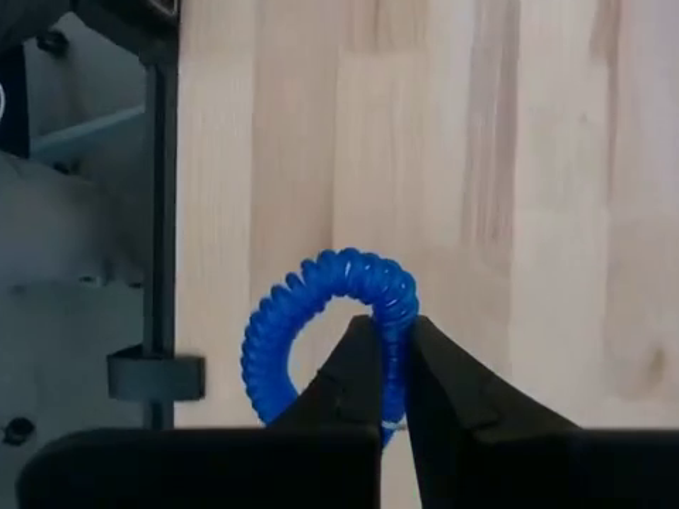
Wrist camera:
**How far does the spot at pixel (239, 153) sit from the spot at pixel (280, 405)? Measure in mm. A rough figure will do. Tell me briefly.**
176 mm

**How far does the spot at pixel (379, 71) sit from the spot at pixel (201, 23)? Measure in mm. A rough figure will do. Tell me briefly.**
108 mm

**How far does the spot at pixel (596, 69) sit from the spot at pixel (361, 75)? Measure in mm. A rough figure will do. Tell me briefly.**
120 mm

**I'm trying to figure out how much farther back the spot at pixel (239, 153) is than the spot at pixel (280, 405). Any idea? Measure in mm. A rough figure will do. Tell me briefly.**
Approximately 142 mm.

